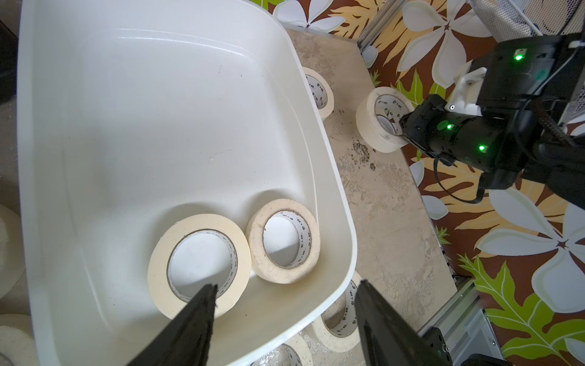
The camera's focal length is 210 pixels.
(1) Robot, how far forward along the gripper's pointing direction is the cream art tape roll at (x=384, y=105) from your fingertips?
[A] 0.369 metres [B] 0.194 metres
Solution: A
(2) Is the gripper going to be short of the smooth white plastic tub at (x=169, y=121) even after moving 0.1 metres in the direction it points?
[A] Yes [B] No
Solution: A
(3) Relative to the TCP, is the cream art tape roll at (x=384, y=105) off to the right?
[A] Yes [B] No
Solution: A
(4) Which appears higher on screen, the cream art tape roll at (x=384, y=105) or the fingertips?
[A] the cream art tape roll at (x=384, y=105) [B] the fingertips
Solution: A
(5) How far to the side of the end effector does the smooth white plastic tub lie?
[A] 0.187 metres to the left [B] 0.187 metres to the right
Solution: A
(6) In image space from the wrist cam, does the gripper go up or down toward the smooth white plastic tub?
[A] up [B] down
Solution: A
